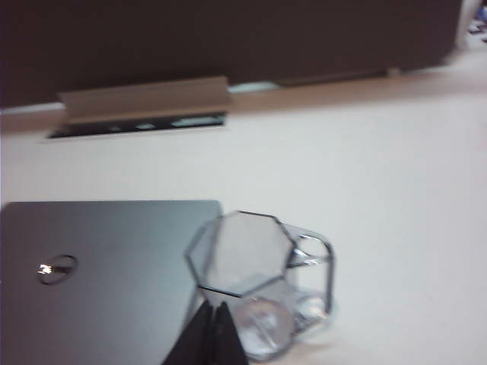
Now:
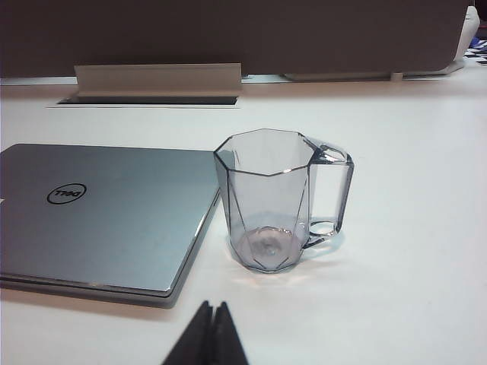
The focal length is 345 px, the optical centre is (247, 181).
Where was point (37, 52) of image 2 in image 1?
[21, 82]
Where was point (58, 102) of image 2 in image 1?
[48, 134]
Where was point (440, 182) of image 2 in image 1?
[436, 221]
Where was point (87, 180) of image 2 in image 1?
[78, 250]
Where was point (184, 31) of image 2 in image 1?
[165, 48]
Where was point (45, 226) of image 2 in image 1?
[39, 315]
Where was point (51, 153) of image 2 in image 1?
[42, 215]
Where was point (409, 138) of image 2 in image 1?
[406, 159]
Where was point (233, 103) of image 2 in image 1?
[223, 122]
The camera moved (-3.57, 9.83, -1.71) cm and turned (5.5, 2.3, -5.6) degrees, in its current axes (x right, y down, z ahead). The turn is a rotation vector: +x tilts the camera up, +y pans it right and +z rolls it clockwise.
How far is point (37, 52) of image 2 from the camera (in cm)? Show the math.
Same point in image 1: (21, 82)
Lens distortion: small
Without the rotation = (21, 82) rotated by (-5.5, -2.3, 5.6) degrees = (16, 93)
Disparity in y = 93 - 52 = 41 px
Pixels from centre = 93 - 181 = -88 px
Depth = (focal length * move down - pixels from centre * move ahead) / disparity = (345 * 9.83 - (-88) * (-1.71)) / 41 = (3391.35 - 150.48) / 41 = 3240.87 / 41 = 79.0 cm
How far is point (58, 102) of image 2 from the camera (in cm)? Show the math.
Same point in image 1: (48, 134)
Lens distortion: small
Without the rotation = (48, 134) rotated by (-5.5, -2.3, 5.6) degrees = (36, 147)
Disparity in y = 147 - 102 = 45 px
Pixels from centre = 147 - 181 = -34 px
Depth = (focal length * move down - pixels from centre * move ahead) / disparity = (345 * 9.83 - (-34) * (-1.71)) / 45 = (3391.35 - 58.14) / 45 = 3333.21 / 45 = 74.1 cm
